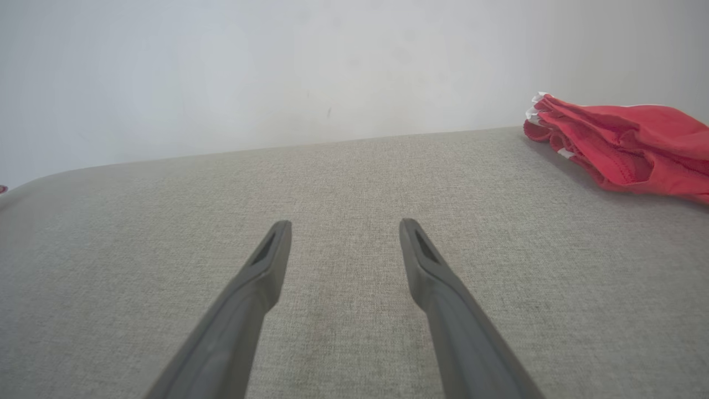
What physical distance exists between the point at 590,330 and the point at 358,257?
4.98 inches

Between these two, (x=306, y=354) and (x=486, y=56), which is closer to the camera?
(x=306, y=354)

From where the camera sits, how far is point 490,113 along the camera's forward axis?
18.68 inches

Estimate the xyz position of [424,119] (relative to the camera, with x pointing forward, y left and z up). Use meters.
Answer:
(0.492, -0.124, 0.184)

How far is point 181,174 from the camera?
1.071 feet

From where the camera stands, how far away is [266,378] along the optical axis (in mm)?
128

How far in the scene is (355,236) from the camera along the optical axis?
7.64 inches

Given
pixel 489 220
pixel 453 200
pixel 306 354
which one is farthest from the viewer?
pixel 453 200

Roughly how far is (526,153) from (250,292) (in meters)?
0.291

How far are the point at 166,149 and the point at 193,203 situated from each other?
17.08 inches

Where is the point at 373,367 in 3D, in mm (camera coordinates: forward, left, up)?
(127, -8, -70)

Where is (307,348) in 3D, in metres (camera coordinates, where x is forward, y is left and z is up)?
(0.137, 0.025, -0.066)

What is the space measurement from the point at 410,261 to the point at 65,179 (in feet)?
1.801

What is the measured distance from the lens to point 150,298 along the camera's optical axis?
0.563ft

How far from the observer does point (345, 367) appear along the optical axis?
0.129 meters

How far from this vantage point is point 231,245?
0.201m

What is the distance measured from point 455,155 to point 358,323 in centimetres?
21.0

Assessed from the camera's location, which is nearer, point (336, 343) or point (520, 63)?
point (336, 343)

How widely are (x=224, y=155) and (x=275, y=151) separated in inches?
2.95

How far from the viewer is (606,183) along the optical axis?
0.629 ft

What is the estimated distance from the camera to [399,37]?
423 millimetres

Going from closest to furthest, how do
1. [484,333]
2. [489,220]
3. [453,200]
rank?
[484,333], [489,220], [453,200]
